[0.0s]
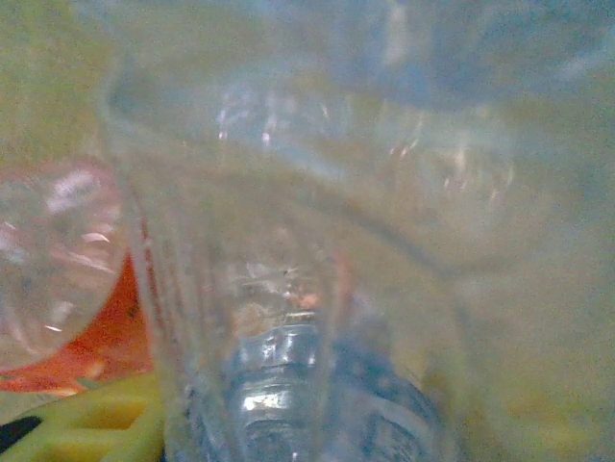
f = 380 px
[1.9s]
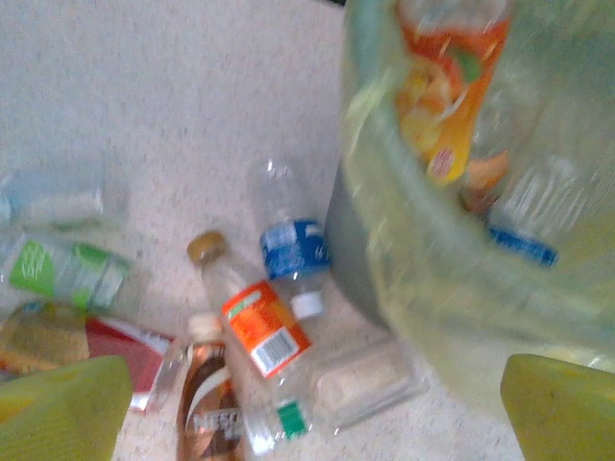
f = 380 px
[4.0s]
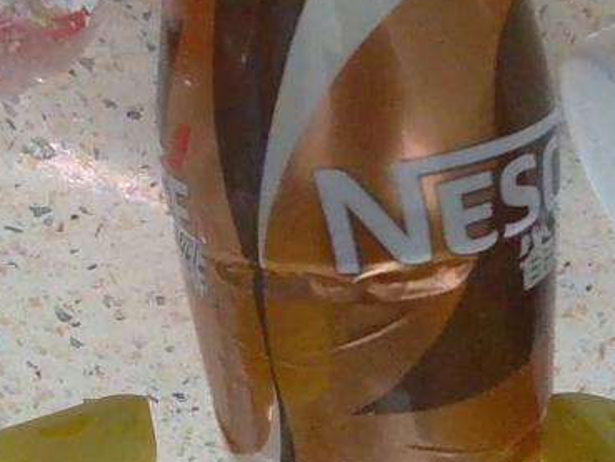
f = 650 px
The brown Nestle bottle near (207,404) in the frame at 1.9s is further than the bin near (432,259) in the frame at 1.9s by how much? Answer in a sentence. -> The distance from the camera to the brown Nestle bottle near (207,404) in the frame at 1.9s exceeds that to the bin near (432,259) in the frame at 1.9s by 7.1in.
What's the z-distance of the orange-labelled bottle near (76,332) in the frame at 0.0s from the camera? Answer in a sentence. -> In camera coordinates, the orange-labelled bottle near (76,332) in the frame at 0.0s has a depth of 3.1in.
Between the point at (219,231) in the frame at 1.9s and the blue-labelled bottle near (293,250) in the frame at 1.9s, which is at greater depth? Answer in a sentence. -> Out of the point at (219,231) in the frame at 1.9s and the blue-labelled bottle near (293,250) in the frame at 1.9s, the one further from the camera is the point at (219,231) in the frame at 1.9s.
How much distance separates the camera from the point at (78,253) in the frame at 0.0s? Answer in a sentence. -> The distance from the camera to the point at (78,253) in the frame at 0.0s is 3.2in.
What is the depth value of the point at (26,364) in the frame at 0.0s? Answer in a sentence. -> From where the picture was taken, the point at (26,364) in the frame at 0.0s is about 3.0in away.
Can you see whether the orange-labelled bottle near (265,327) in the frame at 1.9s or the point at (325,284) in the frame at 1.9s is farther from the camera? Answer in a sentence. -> Ranking the orange-labelled bottle near (265,327) in the frame at 1.9s and the point at (325,284) in the frame at 1.9s by depth, the farther comes out as the point at (325,284) in the frame at 1.9s.
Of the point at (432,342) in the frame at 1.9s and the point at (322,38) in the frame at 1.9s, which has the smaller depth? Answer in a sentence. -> Of the two, the point at (432,342) in the frame at 1.9s and the point at (322,38) in the frame at 1.9s, the one nearest the camera is the point at (432,342) in the frame at 1.9s.
